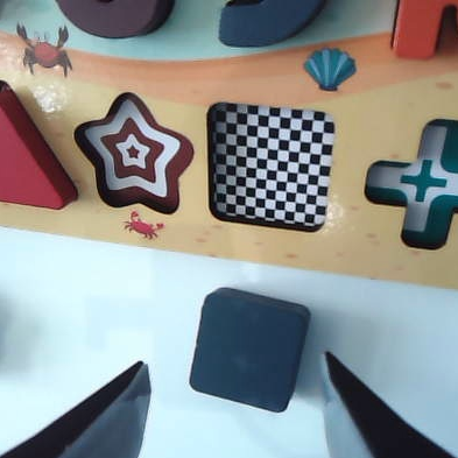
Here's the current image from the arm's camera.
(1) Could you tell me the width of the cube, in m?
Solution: 0.032
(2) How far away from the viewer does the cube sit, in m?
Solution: 0.158
